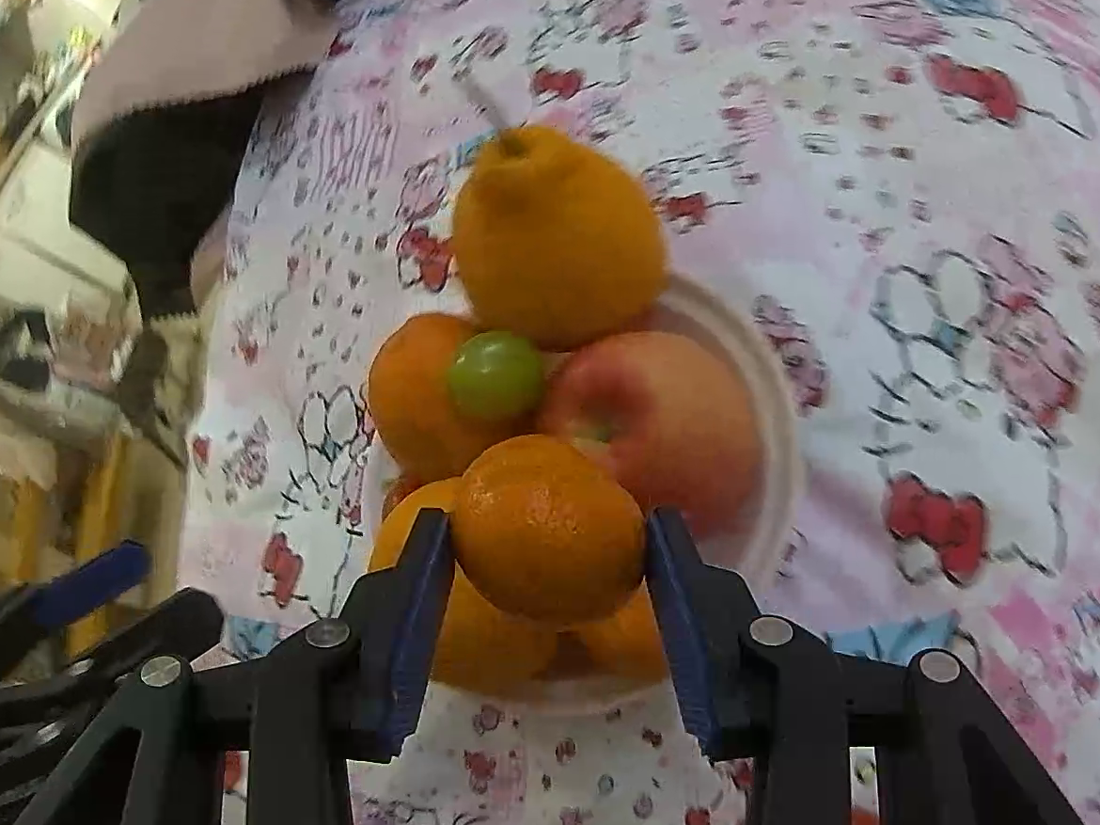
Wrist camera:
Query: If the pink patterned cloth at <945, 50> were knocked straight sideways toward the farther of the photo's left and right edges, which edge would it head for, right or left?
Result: left
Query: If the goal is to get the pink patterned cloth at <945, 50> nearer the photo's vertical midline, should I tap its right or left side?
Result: right
